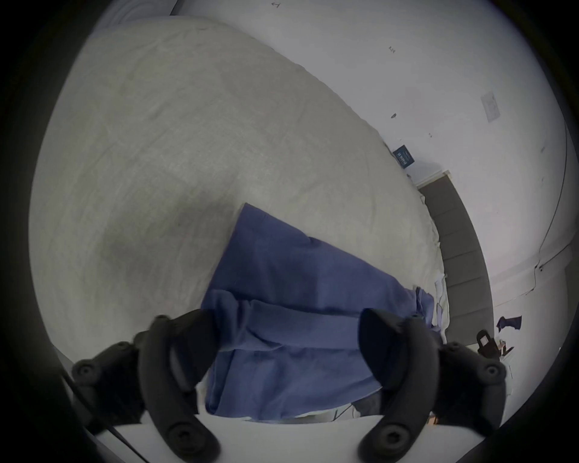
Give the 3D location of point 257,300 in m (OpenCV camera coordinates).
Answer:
(-0.027, 0.056, 0.132)

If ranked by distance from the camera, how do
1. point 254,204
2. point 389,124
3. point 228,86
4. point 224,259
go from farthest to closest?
point 389,124 → point 228,86 → point 254,204 → point 224,259

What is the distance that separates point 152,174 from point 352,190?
0.299 m

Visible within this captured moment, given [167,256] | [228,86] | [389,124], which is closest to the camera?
[167,256]

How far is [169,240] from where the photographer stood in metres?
0.104

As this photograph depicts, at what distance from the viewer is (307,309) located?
15.7 centimetres

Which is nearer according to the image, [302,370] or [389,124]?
[302,370]

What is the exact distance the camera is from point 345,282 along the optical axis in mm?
196

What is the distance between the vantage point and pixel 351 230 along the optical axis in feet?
0.817

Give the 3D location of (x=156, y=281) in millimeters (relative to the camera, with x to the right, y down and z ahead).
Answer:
(-91, 34, 90)

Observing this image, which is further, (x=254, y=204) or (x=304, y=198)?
(x=304, y=198)

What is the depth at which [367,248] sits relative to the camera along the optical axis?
266mm

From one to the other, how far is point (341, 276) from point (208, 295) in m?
0.147

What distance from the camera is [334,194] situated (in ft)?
0.825

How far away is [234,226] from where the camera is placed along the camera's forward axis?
14.0cm

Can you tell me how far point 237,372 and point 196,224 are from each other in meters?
0.123

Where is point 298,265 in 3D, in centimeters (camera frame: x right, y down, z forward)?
(0.8, 3.3, 16.3)

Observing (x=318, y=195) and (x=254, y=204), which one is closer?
(x=254, y=204)

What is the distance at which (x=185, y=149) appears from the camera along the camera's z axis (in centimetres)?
13.0

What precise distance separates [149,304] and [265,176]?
16.1 centimetres

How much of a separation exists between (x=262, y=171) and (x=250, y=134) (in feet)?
0.188

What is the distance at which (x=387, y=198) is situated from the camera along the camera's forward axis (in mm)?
424

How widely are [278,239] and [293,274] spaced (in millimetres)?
36
